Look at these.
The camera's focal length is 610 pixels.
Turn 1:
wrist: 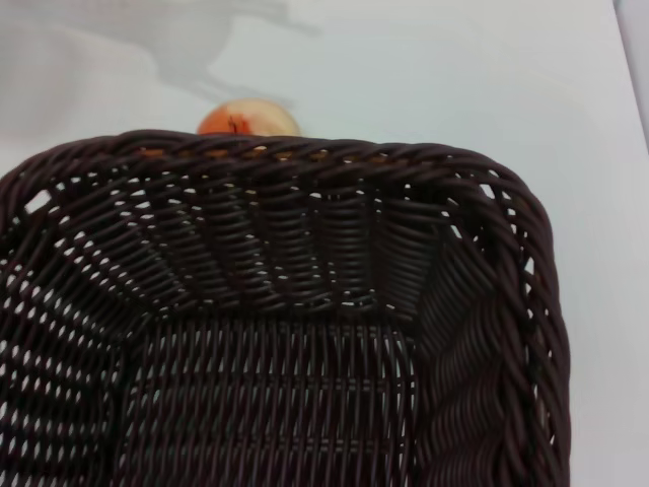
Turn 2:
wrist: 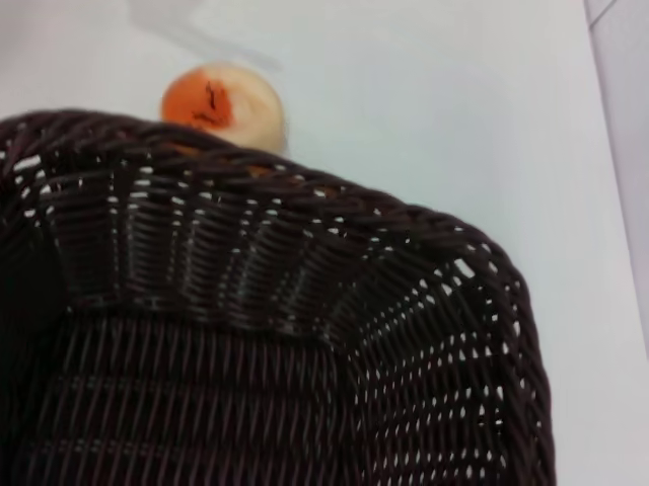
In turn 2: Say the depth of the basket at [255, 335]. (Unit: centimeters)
about 27.5 centimeters
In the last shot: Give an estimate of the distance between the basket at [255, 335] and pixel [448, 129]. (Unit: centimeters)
about 19.2 centimeters
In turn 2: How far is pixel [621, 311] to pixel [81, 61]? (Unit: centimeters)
about 33.2 centimeters
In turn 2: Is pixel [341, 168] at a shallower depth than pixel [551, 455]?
no
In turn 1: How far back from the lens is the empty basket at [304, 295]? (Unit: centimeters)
about 31.0 centimeters
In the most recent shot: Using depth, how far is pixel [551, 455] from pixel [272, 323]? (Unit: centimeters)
about 13.0 centimeters
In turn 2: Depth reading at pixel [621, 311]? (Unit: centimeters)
about 36.5 centimeters
